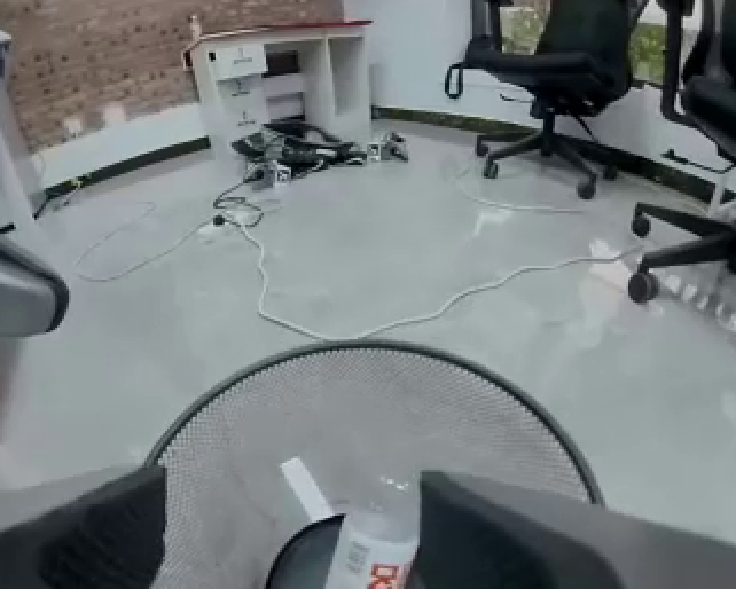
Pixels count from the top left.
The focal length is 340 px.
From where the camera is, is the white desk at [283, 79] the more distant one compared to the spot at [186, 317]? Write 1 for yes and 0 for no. 1
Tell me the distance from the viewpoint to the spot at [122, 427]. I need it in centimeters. 45.2
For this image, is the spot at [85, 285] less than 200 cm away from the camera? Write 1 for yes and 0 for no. 1
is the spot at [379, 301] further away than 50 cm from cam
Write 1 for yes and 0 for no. 1
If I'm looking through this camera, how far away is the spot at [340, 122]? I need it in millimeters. 2594
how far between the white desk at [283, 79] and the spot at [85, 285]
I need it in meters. 2.355
